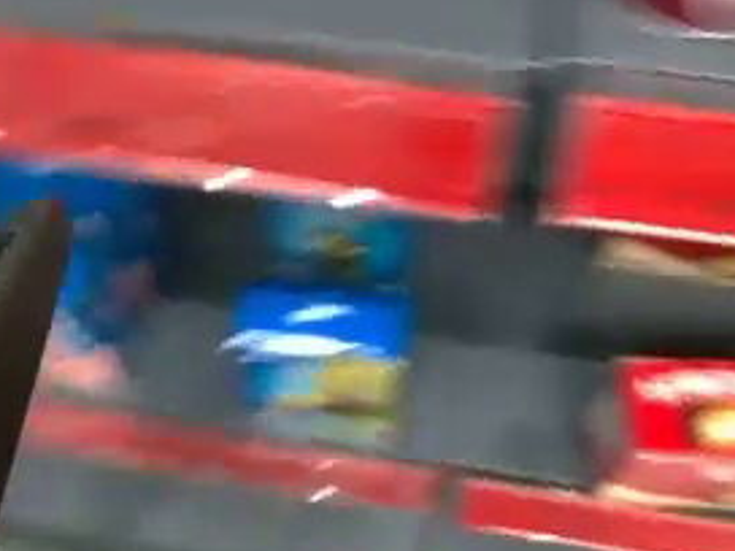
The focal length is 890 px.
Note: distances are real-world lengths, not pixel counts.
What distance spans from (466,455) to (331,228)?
17.3 centimetres

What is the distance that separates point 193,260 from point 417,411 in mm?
192

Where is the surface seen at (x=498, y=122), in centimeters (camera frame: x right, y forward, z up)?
(3.6, 24.4, 4.2)

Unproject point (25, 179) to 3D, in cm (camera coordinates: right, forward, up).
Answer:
(-20.7, 52.9, 5.8)

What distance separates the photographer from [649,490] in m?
0.536

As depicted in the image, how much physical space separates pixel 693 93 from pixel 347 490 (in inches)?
16.95

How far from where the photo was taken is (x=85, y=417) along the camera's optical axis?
59.4 cm

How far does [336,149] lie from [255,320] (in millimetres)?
257

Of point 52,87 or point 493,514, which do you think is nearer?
point 52,87

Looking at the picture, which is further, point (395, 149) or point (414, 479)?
point (414, 479)

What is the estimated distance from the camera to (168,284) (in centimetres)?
62.8

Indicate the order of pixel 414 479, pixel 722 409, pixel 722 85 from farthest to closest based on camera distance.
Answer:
1. pixel 414 479
2. pixel 722 409
3. pixel 722 85

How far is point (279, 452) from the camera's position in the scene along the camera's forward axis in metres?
0.586

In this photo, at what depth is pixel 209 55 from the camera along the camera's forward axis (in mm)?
254

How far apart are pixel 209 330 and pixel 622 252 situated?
296 millimetres

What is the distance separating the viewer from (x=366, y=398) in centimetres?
54.0

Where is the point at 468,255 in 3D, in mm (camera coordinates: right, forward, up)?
(73, 643, 15)

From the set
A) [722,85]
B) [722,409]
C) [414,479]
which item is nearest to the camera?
[722,85]

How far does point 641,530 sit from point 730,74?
0.413m

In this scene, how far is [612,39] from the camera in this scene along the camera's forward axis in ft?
0.805

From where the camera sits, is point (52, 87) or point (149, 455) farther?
point (149, 455)

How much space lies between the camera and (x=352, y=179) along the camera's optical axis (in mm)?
259

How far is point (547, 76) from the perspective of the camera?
243 millimetres
